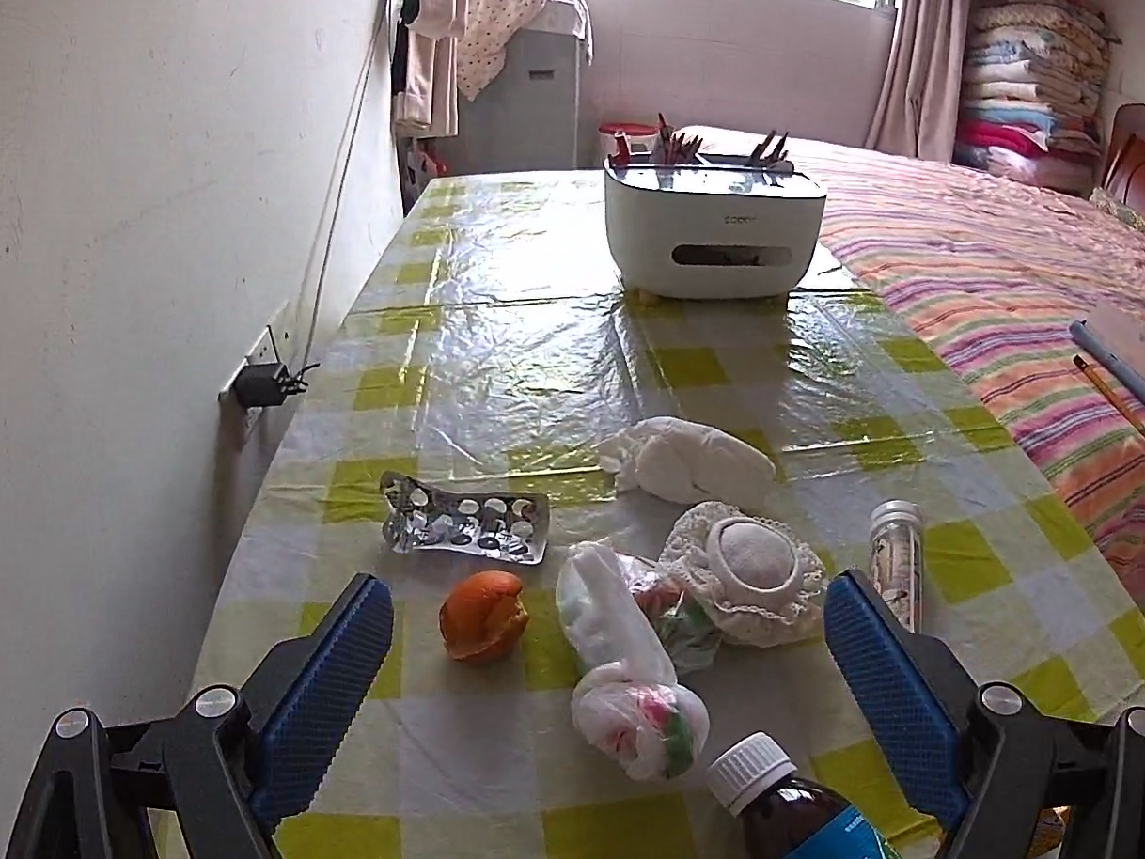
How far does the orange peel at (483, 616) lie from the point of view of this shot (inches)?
9.3 in
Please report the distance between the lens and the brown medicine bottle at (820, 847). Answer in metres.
0.144 m
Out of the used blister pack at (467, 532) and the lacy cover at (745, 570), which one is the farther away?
the used blister pack
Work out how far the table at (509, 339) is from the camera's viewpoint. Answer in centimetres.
47.5 cm
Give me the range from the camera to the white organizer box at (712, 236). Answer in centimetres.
47.3 cm
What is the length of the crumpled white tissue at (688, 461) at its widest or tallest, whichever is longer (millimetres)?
109 mm
